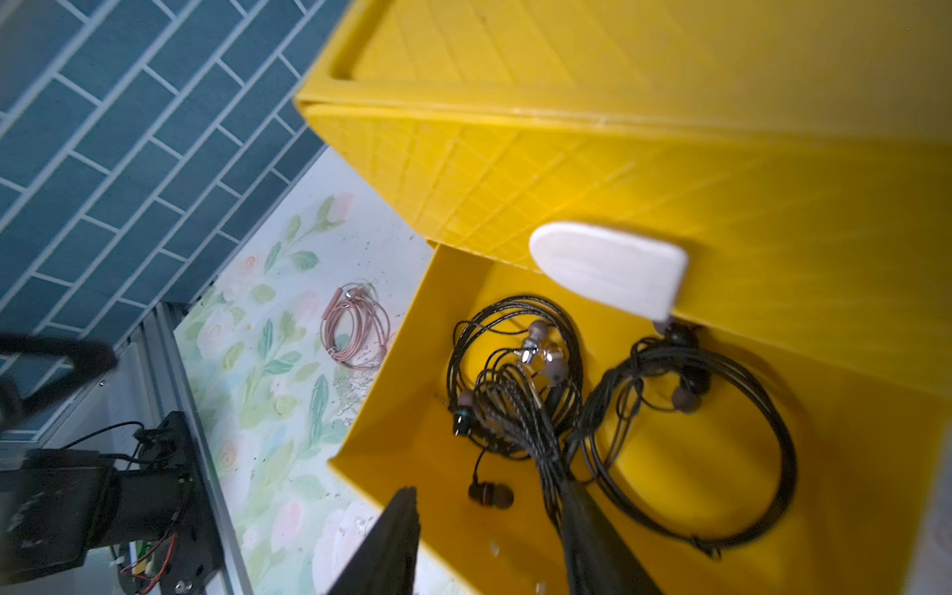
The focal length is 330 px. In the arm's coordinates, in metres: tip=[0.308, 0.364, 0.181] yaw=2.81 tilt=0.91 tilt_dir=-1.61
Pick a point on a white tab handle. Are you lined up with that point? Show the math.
White tab handle: at (607, 267)
Where the gripper would land if it went straight down: (540, 482)
Gap right in the image ≈ 0.041 m
Gap up in the image ≈ 0.048 m
Image right, in the arm's axes = (cos(yaw), sin(yaw)) = (cos(2.81), sin(2.81)) = (-0.946, 0.326)
Image up, in the arm's axes = (-sin(yaw), cos(yaw)) = (-0.326, -0.946)
Move = gap right * image right + gap up * image up = 0.041 * (-0.946, 0.326) + 0.048 * (-0.326, -0.946) = (-0.054, -0.032) m
Goal = tip + move = (0.308, 0.364) + (-0.054, -0.032) = (0.254, 0.332) m
Length of the move = sqrt((-0.054)^2 + (-0.032)^2) = 0.063 m
Lined up (within 0.02 m)? 0.063 >= 0.02, so no
